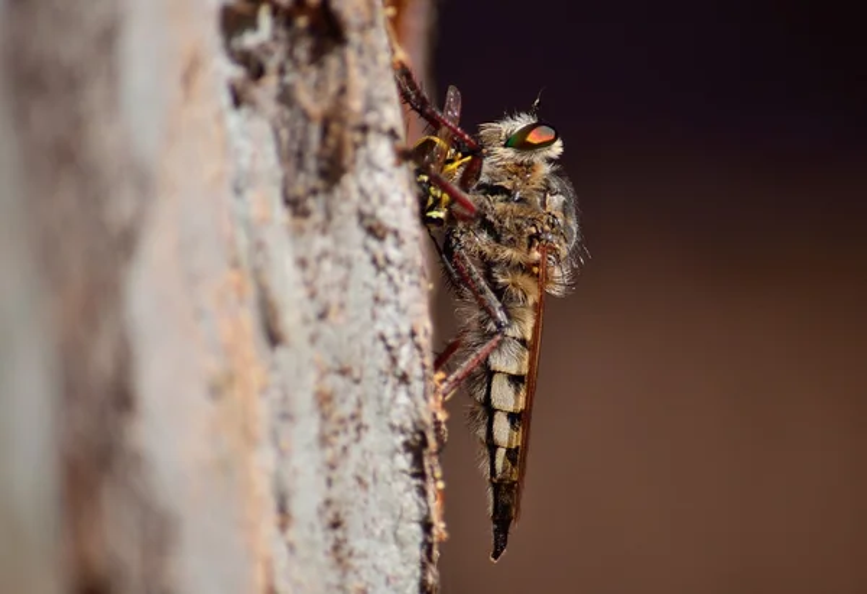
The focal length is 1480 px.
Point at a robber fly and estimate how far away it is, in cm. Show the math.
Pixel: (496, 270)
Endpoints: (453, 88), (505, 548)
Span in the image = √((505 - 453)² + (548 - 88)²) = 463 px
True span ≈ 3.0 cm
Distance = focal length × true span / span in the image = 1480 × 3.0 / 463 = 9.6 cm
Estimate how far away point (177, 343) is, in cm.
5.9
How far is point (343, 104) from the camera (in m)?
0.066
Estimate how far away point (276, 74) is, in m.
0.064
